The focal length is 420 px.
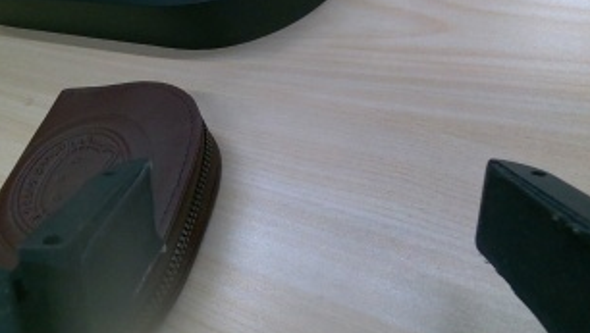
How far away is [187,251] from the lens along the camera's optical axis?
5.99 inches

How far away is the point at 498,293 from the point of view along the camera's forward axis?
0.440 ft

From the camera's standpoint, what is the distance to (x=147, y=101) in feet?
0.56

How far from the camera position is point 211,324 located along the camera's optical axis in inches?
5.77

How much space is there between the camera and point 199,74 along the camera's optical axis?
0.21 m

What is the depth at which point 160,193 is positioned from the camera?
0.14 meters

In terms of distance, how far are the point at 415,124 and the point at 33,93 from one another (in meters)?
0.21

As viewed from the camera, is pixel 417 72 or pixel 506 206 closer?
pixel 506 206

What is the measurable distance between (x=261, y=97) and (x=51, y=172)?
9.3 cm

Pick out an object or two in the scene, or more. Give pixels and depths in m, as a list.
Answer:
- black tray (160, 14): 0.200 m

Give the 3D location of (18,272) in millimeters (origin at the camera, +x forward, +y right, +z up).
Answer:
(64, -43, -16)

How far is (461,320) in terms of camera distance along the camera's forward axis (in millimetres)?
132

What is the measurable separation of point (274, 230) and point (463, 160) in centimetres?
7.5

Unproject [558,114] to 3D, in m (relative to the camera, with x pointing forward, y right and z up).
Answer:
(0.160, 0.099, 0.020)

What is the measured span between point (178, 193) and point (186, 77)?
0.285 ft

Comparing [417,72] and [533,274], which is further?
[417,72]

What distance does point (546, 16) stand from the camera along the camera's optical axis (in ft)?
0.60
